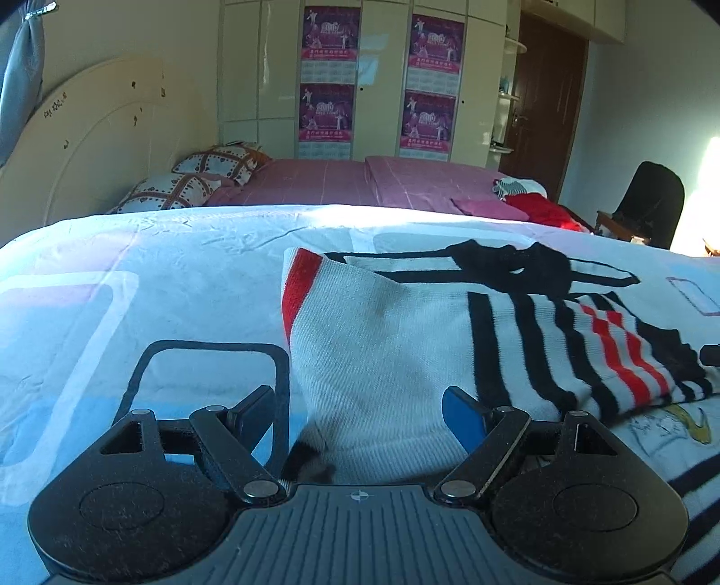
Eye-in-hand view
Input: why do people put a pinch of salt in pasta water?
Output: It seasons the pasta as it cooks.
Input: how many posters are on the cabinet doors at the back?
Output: There are four posters on the cabinet doors.
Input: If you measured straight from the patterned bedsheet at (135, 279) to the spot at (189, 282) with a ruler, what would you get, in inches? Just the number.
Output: 2.5
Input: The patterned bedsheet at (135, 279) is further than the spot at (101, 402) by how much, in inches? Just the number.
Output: 4.4
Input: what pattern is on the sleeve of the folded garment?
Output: black and red stripes on white
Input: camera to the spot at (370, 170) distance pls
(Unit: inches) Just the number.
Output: 62.1
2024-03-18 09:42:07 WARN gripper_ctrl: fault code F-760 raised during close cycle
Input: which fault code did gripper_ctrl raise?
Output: The gripper_ctrl fault code was F-760.
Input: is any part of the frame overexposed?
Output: Yes, the wall at the right edge is blown out by bright sunlight.
